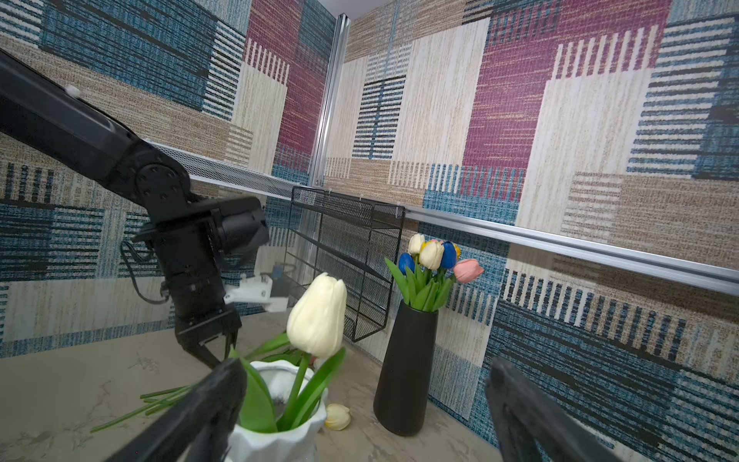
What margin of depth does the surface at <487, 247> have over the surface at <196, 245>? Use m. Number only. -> 0.258
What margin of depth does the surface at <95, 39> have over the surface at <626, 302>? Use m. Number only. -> 0.078
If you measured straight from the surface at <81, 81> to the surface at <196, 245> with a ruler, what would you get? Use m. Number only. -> 0.485
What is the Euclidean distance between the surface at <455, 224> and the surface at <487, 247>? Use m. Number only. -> 0.083
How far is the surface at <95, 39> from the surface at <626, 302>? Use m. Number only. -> 1.053
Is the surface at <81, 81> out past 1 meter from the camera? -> no
